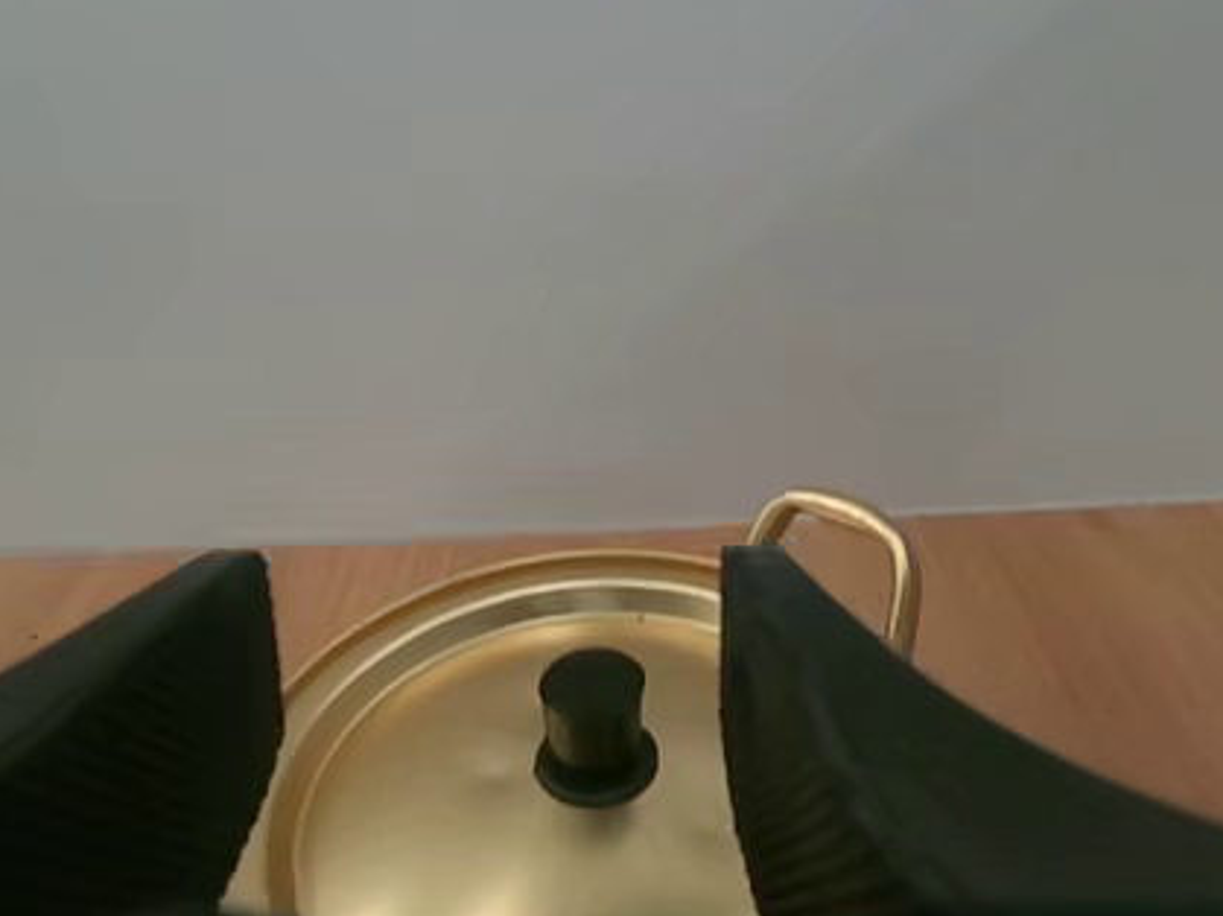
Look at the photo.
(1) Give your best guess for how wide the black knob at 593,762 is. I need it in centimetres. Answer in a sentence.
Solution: I'd put it at 2.0 centimetres.
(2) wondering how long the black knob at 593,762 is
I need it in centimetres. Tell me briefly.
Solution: 3.2 centimetres.
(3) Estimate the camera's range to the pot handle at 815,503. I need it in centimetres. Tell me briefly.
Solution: Depth: 31.3 centimetres.
